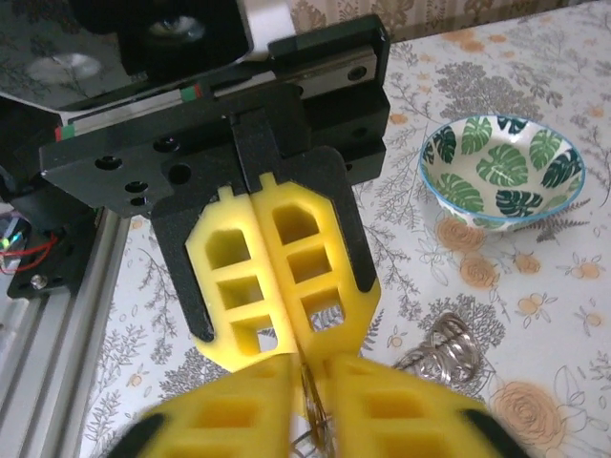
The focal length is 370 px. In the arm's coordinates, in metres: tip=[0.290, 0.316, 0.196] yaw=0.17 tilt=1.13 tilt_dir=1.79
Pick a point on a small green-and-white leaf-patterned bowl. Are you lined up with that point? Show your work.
Small green-and-white leaf-patterned bowl: at (503, 172)
Going straight down, the gripper lands at: (313, 372)
Error right in the picture ≈ 0.165 m
Error up in the picture ≈ 0.225 m
Picture right, in the arm's axes = (cos(yaw), sin(yaw)) = (cos(0.17), sin(0.17)) = (0.986, 0.169)
Picture up, in the arm's axes = (-sin(yaw), cos(yaw)) = (-0.169, 0.986)
Move = error right × picture right + error up × picture up = 0.165 × (0.986, 0.169) + 0.225 × (-0.169, 0.986) = (0.125, 0.250) m
Target = tip + move = (0.290, 0.316) + (0.125, 0.250) = (0.415, 0.566) m
Distance to move = √(0.125² + 0.250²) = 0.280 m
Lined up (within 0.02 m)? 0.280 ≥ 0.02, so no
